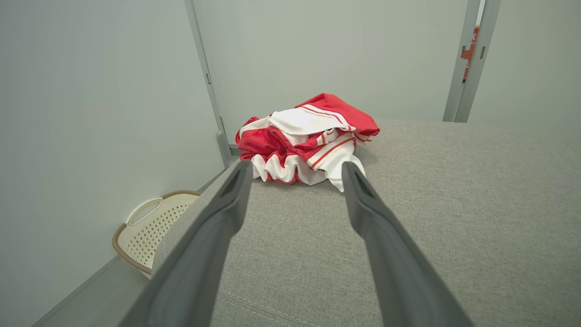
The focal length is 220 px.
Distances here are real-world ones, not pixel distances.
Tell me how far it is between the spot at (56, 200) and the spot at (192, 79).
48.6 cm
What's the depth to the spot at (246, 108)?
The depth is 101.6 cm.
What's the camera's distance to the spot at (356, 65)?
I'd estimate 76.6 cm.
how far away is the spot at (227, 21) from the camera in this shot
The camera is 84.5 cm from the spot at (227, 21).
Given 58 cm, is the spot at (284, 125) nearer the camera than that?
Yes.
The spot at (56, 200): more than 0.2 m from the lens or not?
Yes.
